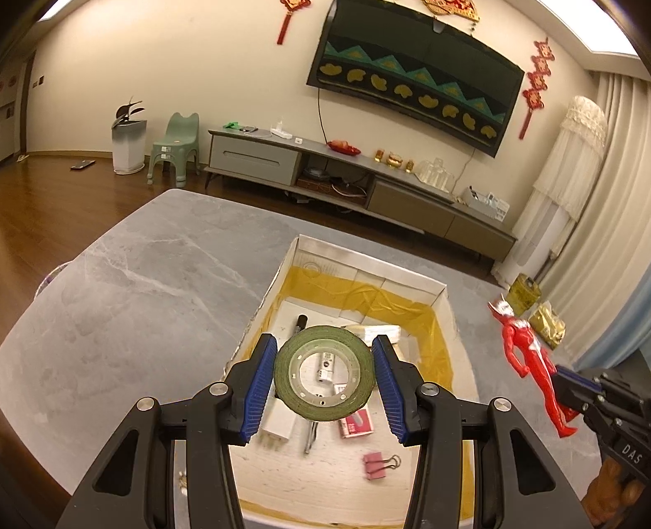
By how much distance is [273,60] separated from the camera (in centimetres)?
136.7

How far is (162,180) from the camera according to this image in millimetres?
1653

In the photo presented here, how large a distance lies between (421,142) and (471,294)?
1.448 metres

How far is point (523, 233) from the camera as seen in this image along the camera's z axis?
4.989 feet

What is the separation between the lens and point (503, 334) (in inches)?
5.38

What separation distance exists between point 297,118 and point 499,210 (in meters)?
1.723

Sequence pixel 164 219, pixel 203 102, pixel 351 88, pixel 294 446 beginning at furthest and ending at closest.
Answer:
pixel 203 102 > pixel 351 88 > pixel 164 219 > pixel 294 446

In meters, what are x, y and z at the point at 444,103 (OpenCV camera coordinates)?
(0.801, -1.095, 1.332)

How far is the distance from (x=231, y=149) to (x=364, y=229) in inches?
41.63

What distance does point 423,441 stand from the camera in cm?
6.1

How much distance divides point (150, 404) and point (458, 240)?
185.5 cm

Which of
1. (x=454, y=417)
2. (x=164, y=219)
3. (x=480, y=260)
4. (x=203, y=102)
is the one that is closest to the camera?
(x=454, y=417)

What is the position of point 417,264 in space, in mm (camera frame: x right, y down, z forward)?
(233, -2, 619)

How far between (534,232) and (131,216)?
7.379 ft

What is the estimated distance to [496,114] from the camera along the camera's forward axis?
4.190 ft

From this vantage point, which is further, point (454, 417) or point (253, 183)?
point (253, 183)

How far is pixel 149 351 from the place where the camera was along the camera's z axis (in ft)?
0.844

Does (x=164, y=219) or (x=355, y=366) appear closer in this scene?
(x=355, y=366)

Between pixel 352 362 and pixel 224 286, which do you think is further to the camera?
pixel 224 286

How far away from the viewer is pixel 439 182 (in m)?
1.609

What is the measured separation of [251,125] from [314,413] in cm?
199.5

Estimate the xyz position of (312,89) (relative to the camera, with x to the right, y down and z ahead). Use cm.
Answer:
(-9.2, -122.7, 148.6)

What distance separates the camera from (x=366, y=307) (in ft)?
1.221
